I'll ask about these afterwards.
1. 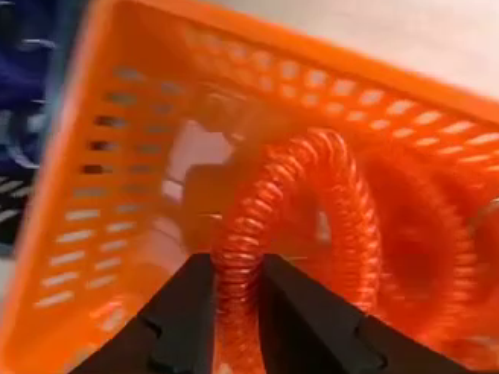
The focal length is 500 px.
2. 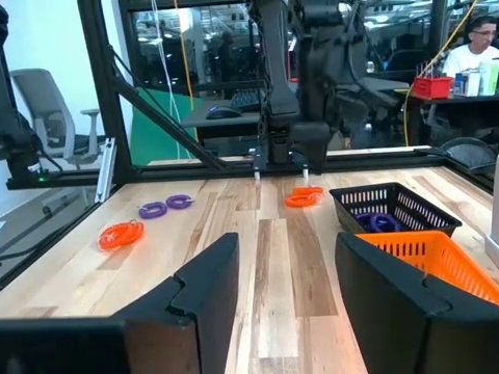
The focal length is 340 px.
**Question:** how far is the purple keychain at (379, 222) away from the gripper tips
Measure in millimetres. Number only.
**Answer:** 399

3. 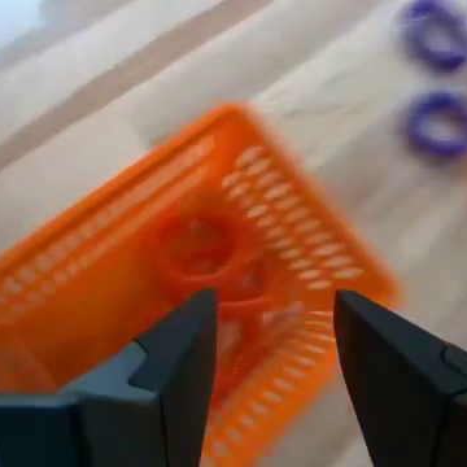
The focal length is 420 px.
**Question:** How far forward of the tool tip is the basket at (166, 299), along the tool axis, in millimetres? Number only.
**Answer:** 83

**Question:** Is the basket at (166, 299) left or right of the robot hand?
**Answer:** left

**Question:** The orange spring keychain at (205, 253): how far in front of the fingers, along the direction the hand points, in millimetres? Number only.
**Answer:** 88

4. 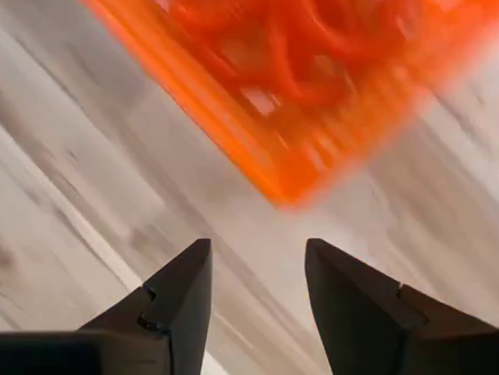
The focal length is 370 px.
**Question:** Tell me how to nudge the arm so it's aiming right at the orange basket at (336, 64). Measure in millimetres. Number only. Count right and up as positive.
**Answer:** 36, 51

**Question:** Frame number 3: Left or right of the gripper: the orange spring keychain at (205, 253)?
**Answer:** left

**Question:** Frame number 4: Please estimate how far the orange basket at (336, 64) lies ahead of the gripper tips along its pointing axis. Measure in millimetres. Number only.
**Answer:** 70

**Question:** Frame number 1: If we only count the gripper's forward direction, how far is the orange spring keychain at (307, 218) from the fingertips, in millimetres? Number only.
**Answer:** 40

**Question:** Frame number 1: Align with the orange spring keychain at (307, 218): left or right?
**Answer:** right

